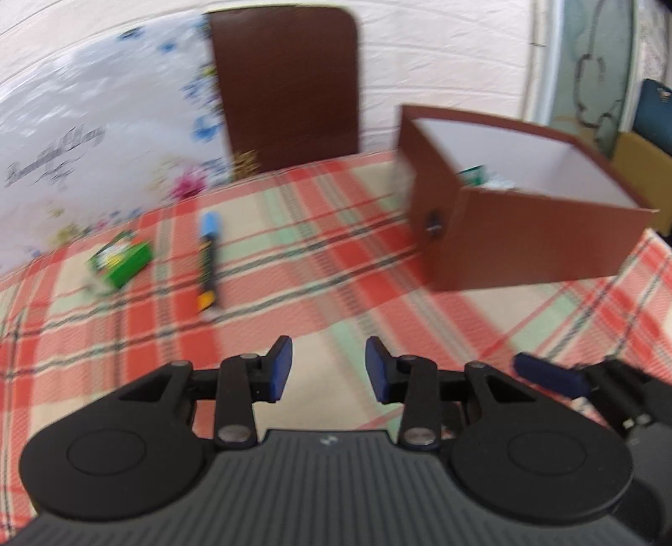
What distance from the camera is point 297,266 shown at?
28.0 cm

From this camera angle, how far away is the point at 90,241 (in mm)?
319

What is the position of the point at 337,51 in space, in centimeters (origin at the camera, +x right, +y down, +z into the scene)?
(1.5, -30.0, 35.3)

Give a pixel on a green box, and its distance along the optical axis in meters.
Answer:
(121, 261), 0.255 meters

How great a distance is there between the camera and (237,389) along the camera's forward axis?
0.079 meters

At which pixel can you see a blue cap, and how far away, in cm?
(210, 224), 30.6 cm

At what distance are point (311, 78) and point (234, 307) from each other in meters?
0.317

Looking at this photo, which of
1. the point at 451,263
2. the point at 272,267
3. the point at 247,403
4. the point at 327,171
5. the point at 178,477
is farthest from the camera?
the point at 327,171

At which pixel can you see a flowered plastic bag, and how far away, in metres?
(97,126), 0.276 metres

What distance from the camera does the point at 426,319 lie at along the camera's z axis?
0.770 ft

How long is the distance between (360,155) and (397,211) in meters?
0.152

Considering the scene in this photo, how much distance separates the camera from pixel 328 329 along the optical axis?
231 mm

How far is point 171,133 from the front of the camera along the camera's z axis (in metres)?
0.332

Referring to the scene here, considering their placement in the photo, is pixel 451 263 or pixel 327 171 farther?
pixel 327 171

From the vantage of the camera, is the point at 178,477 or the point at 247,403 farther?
the point at 247,403

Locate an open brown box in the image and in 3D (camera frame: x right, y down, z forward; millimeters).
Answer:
(521, 210), at (138, -42, 188)

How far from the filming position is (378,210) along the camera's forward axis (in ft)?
1.110

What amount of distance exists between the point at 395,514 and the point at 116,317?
0.914ft

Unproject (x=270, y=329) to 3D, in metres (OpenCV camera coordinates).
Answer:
(-0.042, 0.044, 0.231)

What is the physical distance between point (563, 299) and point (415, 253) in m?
0.160

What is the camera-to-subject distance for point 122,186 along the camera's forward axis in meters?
0.340

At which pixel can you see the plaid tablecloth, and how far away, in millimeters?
[319, 269], 277 millimeters
